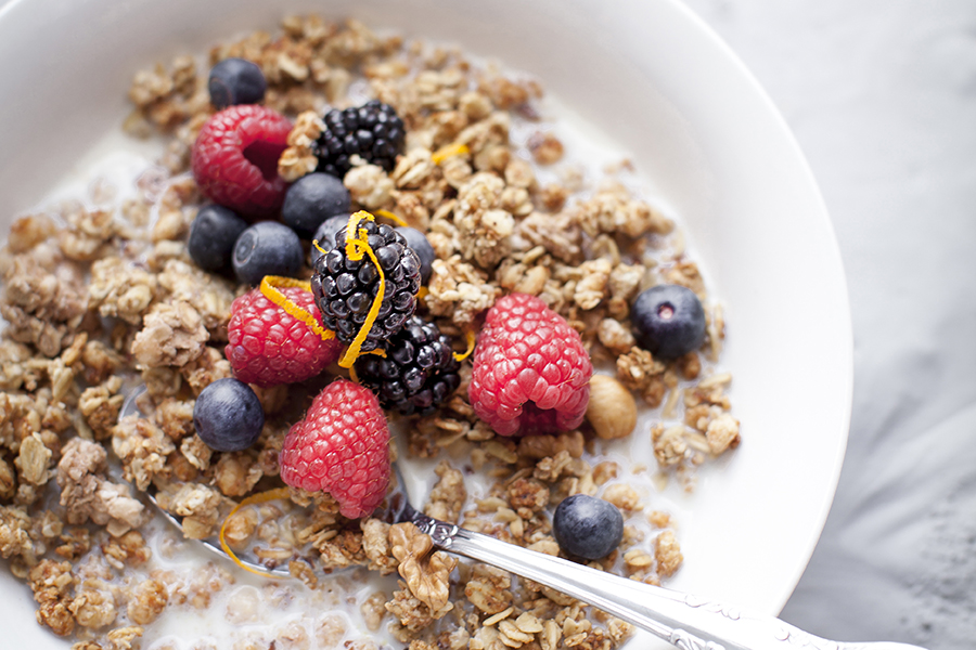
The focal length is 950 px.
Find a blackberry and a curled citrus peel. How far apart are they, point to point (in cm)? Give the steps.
Blackberry: at (363, 284), depth ≈ 15.6 cm
Curled citrus peel: at (357, 255), depth ≈ 15.5 cm
Difference in the image plane ≈ 0.5 cm
Depth difference = 15.6 − 15.5 = 0.1 cm
Straight-line distance = √(difference in the image plane² + depth difference²) = √(0.5² + 0.1²) = 0.5 cm
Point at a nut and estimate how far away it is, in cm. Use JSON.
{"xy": [611, 408], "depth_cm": 18.2}
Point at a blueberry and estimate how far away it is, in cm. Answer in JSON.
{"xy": [228, 415], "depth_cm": 16.8}
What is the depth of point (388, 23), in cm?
21.0
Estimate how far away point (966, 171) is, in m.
0.225
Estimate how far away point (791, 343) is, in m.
0.183
